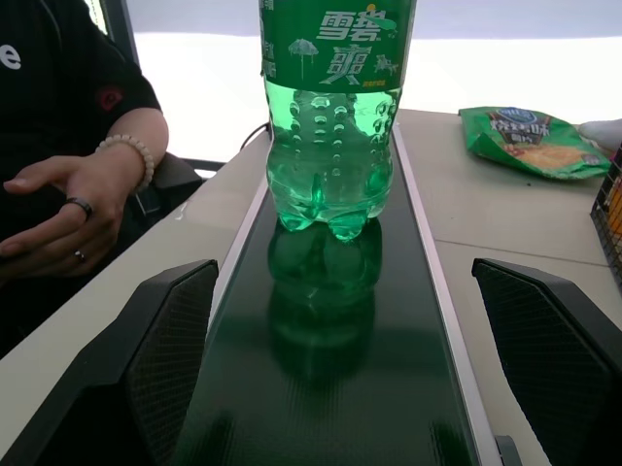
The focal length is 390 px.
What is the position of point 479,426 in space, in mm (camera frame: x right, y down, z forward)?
(48, 54, 107)

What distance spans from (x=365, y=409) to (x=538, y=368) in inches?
2.14

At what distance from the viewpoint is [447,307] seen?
14.8 cm

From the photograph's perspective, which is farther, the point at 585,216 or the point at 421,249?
the point at 585,216

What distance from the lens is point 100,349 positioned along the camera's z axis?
61mm

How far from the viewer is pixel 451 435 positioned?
0.105 m

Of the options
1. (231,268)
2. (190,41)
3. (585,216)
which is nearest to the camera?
(231,268)

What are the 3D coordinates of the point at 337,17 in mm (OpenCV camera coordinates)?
(10, -77, 133)

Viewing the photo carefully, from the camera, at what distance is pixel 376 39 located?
13.9 cm

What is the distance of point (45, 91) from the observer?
1.821 ft

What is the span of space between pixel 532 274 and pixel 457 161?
0.377 m

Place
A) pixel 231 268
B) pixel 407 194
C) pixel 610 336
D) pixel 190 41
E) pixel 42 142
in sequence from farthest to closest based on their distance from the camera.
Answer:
pixel 190 41 → pixel 42 142 → pixel 407 194 → pixel 231 268 → pixel 610 336

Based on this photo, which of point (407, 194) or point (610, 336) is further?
point (407, 194)

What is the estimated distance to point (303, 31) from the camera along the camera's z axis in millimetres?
139

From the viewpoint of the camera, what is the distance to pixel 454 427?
10.7 cm

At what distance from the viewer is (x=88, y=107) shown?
620 millimetres

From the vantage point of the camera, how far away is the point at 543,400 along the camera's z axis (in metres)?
0.072

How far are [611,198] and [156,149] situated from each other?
54.2 centimetres

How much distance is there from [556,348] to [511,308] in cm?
1.6

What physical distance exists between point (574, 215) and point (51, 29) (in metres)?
0.721

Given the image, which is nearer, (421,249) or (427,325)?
(427,325)

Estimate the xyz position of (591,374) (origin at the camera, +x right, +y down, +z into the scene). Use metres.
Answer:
(0.045, 0.022, 0.059)
